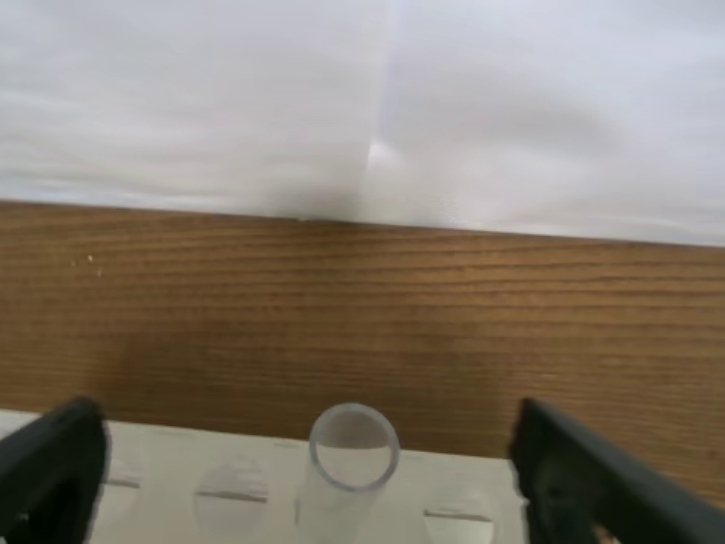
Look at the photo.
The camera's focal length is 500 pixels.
Input: How distant is the rack located at x=204, y=482 from the gripper fingertips?
A) 71 millimetres
B) 132 millimetres
C) 20 millimetres
D) 38 millimetres
Output: B
